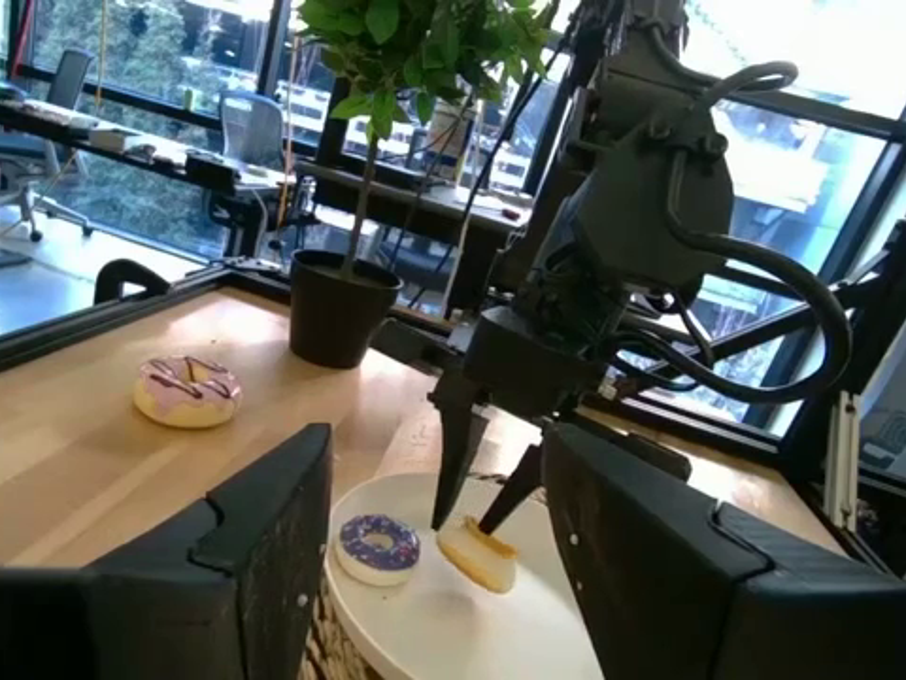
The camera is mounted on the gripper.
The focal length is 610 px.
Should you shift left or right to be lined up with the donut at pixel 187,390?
Looks like left.
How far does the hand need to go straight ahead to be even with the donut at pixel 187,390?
Around 0.299 metres to go.
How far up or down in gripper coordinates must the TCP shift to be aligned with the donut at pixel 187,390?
Go 0.121 metres down.
